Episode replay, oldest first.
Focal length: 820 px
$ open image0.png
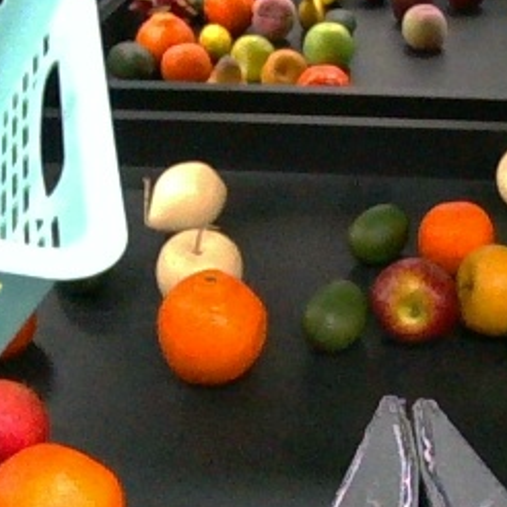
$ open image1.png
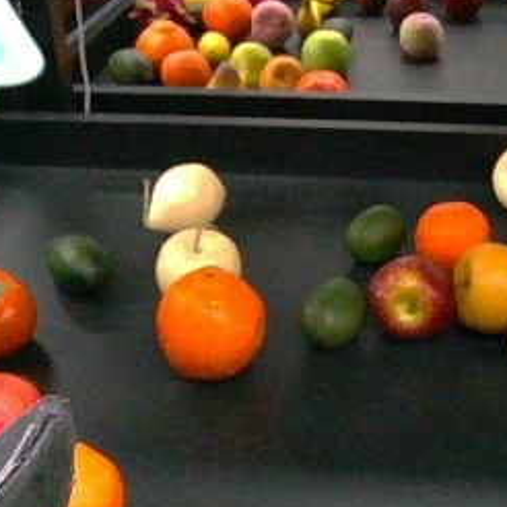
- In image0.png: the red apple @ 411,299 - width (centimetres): 7.9
